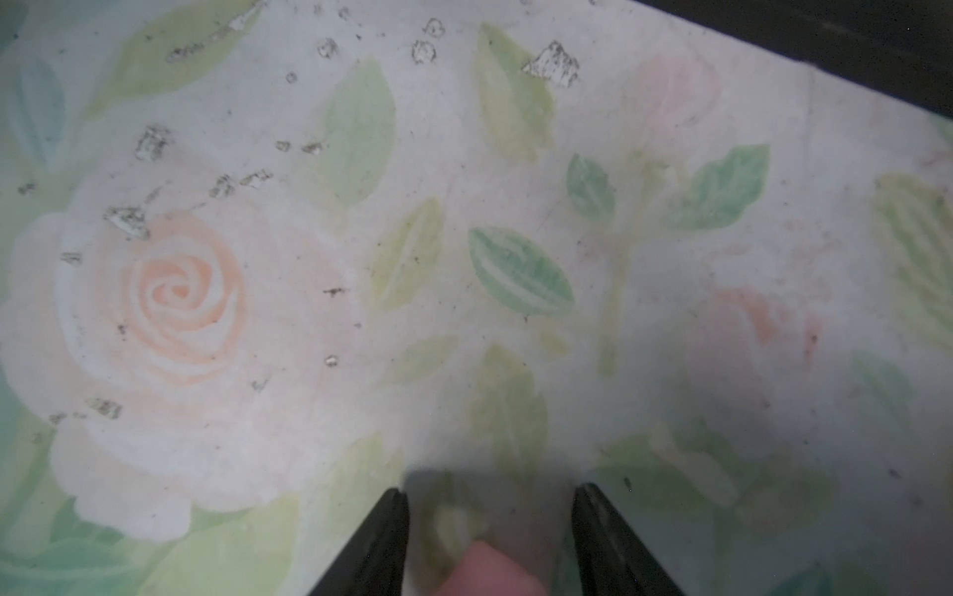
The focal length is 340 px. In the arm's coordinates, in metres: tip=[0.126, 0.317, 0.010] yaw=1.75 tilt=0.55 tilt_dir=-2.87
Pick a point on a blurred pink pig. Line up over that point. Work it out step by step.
Blurred pink pig: pixel (490, 570)
Going straight down, the gripper lands at: (482, 496)
Error right in the picture: about 0.002 m
Error up in the picture: about -0.019 m
Picture right, in the arm's axes = (cos(yaw), sin(yaw)) = (cos(1.75), sin(1.75)) = (-0.178, 0.984)
Picture up, in the arm's axes = (-sin(yaw), cos(yaw)) = (-0.984, -0.178)
Move = error right * picture right + error up * picture up = 0.002 * (-0.178, 0.984) + (-0.019) * (-0.984, -0.178) = (0.018, 0.005) m
Goal = tip + move = (0.126, 0.317) + (0.018, 0.005) = (0.144, 0.322) m
Length of the move = sqrt(0.018^2 + 0.005^2) = 0.019 m
Lined up already (within 0.02 m)? 0.019 < 0.02, so yes
